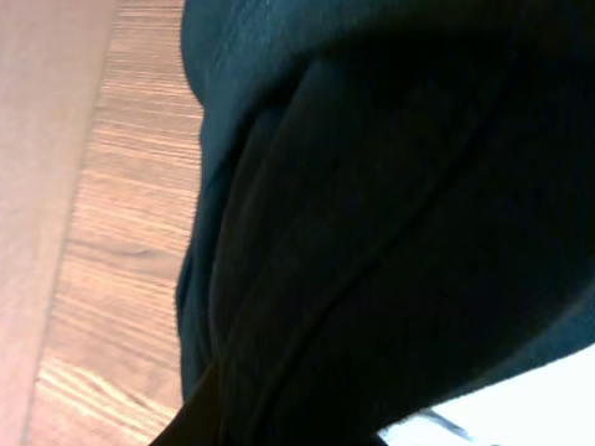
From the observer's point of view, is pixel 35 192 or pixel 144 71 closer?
pixel 35 192

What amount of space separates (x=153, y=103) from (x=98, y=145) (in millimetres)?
69

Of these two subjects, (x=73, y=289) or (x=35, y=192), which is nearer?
(x=35, y=192)

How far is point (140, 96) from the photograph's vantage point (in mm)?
358

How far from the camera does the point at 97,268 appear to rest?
0.357m

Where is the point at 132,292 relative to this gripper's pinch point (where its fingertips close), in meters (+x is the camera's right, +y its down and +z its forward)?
(-0.138, 0.027, 0.248)

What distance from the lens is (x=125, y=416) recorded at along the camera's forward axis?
1.105ft

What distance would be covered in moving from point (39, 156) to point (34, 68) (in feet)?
0.234

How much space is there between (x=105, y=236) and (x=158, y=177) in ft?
0.245

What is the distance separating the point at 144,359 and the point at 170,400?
0.041 meters

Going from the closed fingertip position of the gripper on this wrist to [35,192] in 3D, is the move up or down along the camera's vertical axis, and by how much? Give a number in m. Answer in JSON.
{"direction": "up", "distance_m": 0.060}

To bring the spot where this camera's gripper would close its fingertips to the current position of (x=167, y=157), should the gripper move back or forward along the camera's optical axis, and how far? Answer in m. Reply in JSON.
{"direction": "forward", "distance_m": 0.249}

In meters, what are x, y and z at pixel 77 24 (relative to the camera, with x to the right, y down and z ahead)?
(-0.193, -0.175, 0.340)

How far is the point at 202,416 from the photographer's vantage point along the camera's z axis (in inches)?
2.38

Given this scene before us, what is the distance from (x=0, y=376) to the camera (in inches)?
13.31

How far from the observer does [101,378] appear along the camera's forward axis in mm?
347

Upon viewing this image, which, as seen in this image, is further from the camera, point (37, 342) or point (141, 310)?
point (37, 342)

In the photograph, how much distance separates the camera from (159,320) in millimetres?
333

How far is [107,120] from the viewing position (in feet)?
1.206

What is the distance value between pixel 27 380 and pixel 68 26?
12.92 inches

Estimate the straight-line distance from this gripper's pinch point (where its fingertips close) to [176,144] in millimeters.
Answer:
284

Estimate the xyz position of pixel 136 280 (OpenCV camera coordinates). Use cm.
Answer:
(-14.0, 5.0, 34.3)

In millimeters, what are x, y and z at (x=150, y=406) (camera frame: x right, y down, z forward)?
(-124, 155, 330)

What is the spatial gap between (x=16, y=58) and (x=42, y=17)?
4.3 cm

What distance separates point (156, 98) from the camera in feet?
1.157
